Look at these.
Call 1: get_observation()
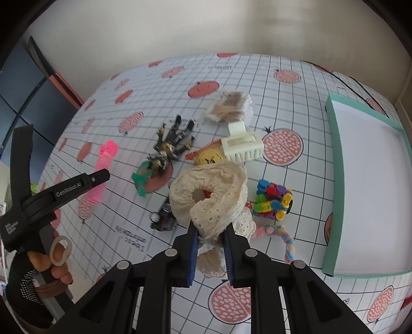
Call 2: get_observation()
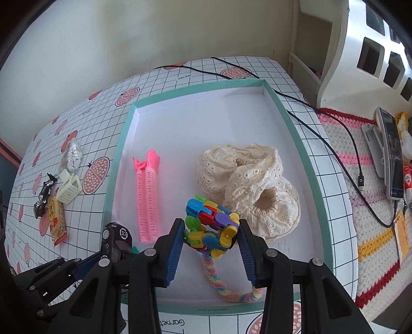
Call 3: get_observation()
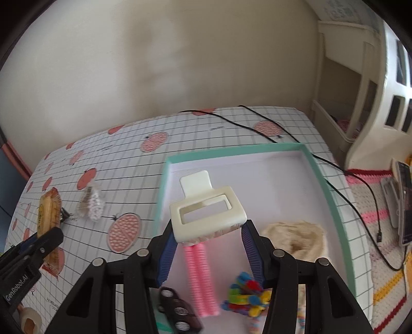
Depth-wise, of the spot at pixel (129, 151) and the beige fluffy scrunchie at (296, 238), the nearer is the beige fluffy scrunchie at (296, 238).
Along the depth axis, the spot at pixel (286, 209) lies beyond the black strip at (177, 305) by 6.9 cm.
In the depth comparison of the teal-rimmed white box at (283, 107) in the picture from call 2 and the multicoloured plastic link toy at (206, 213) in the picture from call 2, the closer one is the multicoloured plastic link toy.
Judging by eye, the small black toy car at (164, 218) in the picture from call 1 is 17.9 cm from the camera.
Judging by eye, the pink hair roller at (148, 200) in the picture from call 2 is 15.0 cm from the camera.
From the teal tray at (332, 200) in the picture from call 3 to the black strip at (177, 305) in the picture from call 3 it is 21.3 cm.
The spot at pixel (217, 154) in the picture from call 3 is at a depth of 23.9 cm.
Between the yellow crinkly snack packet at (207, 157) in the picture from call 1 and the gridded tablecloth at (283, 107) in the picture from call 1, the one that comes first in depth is the yellow crinkly snack packet.
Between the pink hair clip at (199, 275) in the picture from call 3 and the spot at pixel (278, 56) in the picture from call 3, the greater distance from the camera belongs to the spot at pixel (278, 56) in the picture from call 3.
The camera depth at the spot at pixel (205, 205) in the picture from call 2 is 10.4 cm.
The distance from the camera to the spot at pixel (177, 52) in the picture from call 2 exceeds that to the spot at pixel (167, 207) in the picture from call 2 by 20.1 cm.
